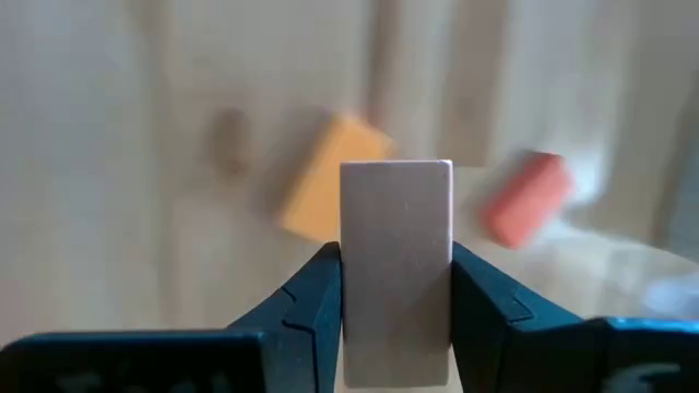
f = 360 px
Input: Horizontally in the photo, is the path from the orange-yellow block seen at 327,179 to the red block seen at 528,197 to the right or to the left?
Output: Right
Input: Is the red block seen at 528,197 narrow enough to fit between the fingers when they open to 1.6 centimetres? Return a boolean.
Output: False
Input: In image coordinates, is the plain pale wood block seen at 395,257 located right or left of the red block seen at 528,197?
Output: Left
